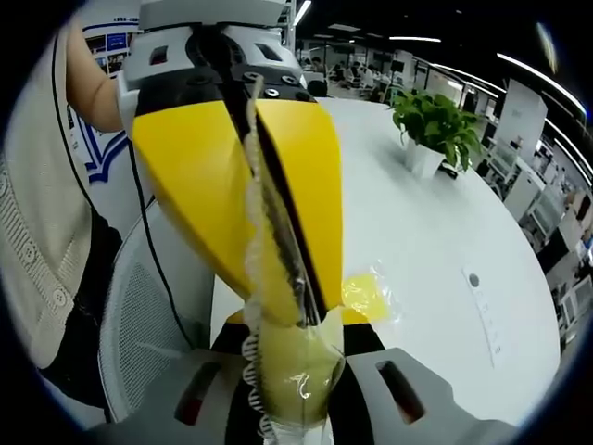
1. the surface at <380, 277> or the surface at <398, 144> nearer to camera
The surface at <380, 277>
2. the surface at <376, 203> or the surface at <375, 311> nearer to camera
The surface at <375, 311>
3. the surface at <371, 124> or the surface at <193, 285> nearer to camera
The surface at <193, 285>
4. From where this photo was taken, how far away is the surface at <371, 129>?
93.3 centimetres
